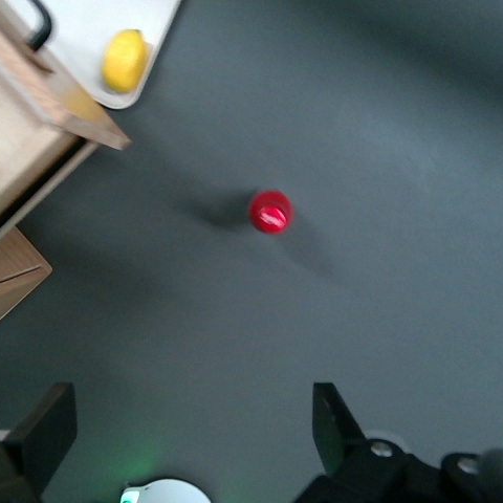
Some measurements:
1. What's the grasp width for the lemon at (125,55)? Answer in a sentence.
In reality, the lemon at (125,55) is 5.6 cm wide.
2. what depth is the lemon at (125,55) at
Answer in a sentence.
In this image, the depth of the lemon at (125,55) is roughly 52.2 cm.
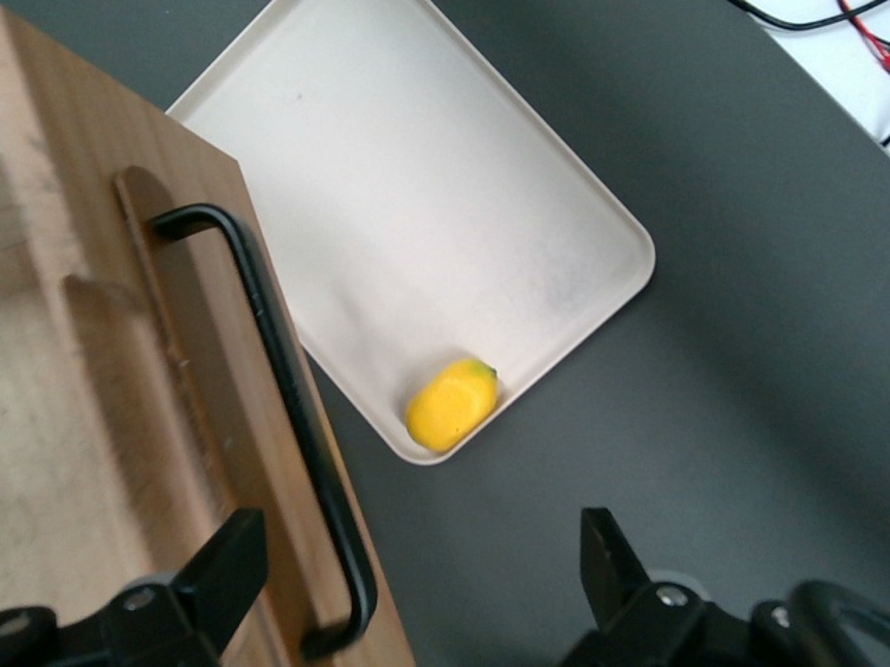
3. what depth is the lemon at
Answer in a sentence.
In this image, the depth of the lemon is roughly 40.1 cm.
